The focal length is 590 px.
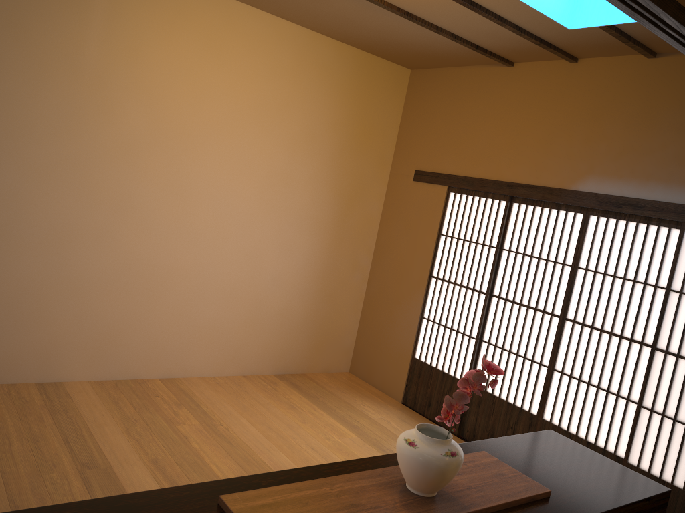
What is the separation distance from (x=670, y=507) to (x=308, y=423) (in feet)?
7.94

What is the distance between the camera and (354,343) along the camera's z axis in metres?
5.97

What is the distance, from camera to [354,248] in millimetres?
5756

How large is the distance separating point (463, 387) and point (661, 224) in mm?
2705

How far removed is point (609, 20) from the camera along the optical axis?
2.70 m

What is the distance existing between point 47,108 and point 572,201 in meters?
3.68

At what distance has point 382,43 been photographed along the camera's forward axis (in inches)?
197

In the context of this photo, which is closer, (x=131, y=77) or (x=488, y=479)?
(x=488, y=479)

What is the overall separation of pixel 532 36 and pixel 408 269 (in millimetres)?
2328

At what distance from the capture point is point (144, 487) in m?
3.19

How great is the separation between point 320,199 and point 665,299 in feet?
9.50

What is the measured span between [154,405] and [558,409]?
163 inches

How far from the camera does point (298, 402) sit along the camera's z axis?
488cm

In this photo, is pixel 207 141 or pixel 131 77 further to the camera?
pixel 207 141

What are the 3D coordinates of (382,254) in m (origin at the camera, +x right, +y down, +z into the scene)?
(0.40, 0.14, 5.79)

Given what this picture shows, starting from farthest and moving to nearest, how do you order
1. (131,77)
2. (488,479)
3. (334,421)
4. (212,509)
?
(334,421) → (131,77) → (488,479) → (212,509)

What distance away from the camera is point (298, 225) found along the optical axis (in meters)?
5.32

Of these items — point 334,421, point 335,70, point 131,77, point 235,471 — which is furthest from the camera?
point 335,70

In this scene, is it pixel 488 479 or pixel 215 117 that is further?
pixel 215 117

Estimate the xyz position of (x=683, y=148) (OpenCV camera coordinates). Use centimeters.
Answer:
(213, -57, 370)

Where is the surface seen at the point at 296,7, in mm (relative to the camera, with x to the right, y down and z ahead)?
(-351, -1753, 4480)

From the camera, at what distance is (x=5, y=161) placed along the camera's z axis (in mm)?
3880

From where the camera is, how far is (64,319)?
4280 millimetres
